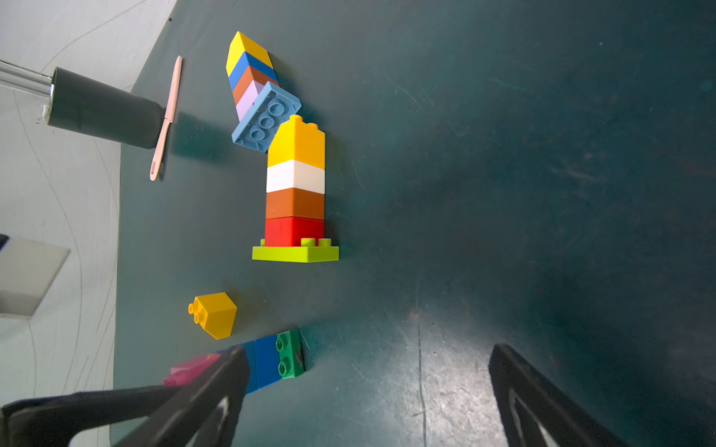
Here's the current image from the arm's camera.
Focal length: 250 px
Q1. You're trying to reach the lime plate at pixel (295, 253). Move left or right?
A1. Left.

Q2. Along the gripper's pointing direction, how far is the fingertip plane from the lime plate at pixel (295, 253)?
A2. 0.080 metres.

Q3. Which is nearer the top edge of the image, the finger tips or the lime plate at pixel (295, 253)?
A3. The lime plate at pixel (295, 253).

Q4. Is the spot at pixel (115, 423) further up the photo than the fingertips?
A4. No.

